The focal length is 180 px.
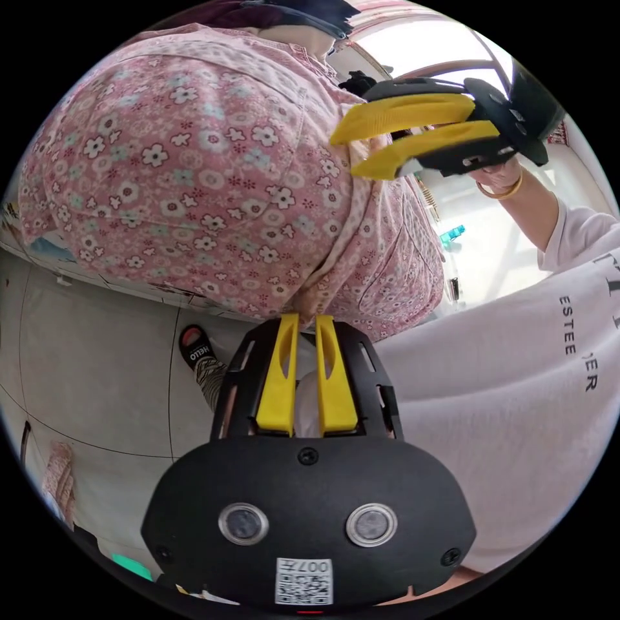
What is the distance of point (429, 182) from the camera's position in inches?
61.81

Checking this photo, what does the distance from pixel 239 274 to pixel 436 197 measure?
2437mm

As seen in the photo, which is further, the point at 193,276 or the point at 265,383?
the point at 193,276

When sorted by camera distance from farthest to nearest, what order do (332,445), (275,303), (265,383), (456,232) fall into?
1. (456,232)
2. (275,303)
3. (265,383)
4. (332,445)

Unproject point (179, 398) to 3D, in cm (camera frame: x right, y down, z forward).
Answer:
(-63.6, 39.5, 66.5)

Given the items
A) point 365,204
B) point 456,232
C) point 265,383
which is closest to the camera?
point 265,383

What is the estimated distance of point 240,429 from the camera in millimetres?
56

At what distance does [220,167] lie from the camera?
0.242 ft

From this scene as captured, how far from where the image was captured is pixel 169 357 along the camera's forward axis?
66.8 centimetres

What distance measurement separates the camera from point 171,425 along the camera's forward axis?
0.61 metres

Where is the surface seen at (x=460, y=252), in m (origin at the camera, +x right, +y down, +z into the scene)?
(1.520, -0.657, 1.450)

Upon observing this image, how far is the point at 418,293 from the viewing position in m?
0.26

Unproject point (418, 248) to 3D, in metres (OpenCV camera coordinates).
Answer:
(0.147, -0.094, 0.219)

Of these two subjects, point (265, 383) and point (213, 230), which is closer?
point (265, 383)

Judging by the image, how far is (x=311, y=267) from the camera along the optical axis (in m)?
0.15

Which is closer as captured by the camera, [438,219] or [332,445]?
[332,445]

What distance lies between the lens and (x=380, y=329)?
31.8cm

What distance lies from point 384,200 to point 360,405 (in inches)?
6.73

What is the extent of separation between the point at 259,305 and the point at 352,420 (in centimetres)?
14.0

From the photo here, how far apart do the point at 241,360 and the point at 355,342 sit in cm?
6.0

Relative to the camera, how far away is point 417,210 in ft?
0.69

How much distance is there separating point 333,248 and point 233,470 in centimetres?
14.6

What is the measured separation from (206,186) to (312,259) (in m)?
0.10
